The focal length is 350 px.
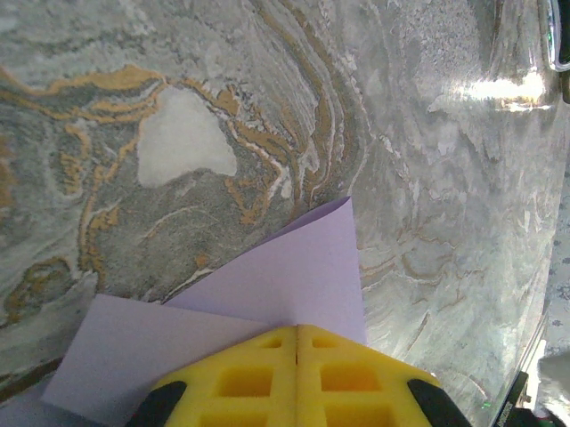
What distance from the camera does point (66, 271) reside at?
55 millimetres

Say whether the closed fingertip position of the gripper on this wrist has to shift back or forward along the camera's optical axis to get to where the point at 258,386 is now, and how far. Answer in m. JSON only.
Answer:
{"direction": "back", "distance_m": 0.021}

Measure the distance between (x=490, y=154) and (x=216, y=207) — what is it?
0.20m

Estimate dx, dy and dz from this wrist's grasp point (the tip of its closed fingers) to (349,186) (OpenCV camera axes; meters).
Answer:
(0.017, -0.044, 0.015)

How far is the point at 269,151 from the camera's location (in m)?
0.08

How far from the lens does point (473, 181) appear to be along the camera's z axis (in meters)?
0.20

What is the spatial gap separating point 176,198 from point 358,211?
0.07 m

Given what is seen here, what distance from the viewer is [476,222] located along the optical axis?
0.693 feet

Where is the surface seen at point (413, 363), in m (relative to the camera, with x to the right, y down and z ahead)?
(0.061, 0.073, 0.170)

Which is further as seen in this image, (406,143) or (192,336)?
(406,143)

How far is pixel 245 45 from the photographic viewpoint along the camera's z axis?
73 mm

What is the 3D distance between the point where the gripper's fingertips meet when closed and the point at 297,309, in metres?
0.01

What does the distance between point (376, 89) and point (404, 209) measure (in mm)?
50

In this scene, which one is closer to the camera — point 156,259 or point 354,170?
point 156,259

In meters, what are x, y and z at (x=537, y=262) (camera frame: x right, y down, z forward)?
(0.305, 0.060, 0.425)

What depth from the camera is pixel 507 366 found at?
0.38m

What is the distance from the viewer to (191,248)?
71 mm

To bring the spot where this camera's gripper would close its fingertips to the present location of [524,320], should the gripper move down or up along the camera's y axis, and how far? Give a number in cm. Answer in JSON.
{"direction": "down", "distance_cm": 9.3}

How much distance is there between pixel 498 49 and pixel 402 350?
0.17 m

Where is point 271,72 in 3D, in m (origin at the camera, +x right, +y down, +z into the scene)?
(-0.004, -0.032, 0.079)

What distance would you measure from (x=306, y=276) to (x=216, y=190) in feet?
0.12

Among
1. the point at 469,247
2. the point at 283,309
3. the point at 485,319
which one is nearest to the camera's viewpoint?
the point at 283,309

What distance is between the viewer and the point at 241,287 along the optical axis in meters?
0.08

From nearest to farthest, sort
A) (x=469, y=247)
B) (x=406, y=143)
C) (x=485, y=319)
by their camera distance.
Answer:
(x=406, y=143)
(x=469, y=247)
(x=485, y=319)

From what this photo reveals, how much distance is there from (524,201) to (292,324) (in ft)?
1.00

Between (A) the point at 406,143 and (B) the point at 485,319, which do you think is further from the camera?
(B) the point at 485,319

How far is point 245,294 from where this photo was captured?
0.08m
